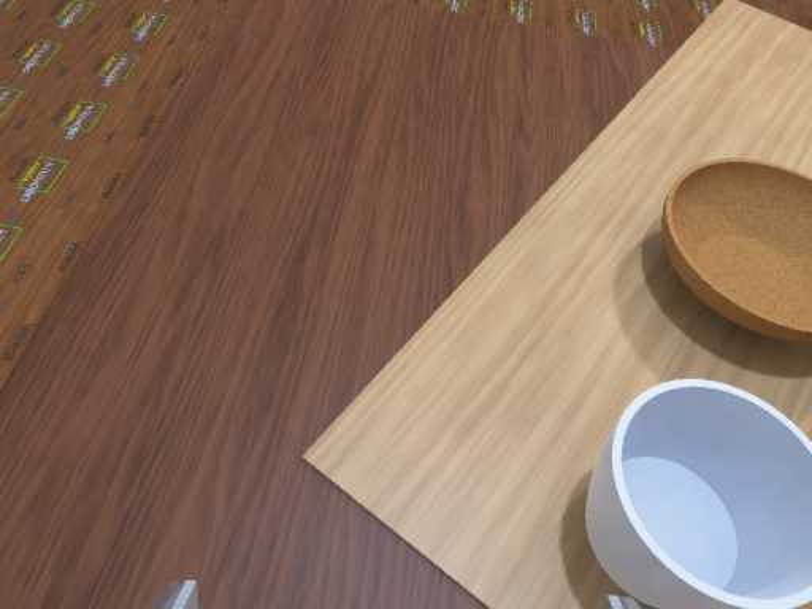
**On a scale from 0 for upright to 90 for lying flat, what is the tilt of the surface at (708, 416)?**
7 degrees.

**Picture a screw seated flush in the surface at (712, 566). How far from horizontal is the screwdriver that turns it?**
90 degrees.

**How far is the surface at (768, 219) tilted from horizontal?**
33 degrees.

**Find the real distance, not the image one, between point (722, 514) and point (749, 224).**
0.145 m.

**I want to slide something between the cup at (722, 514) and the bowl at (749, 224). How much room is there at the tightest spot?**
0.052 m.

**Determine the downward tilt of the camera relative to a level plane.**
54 degrees.

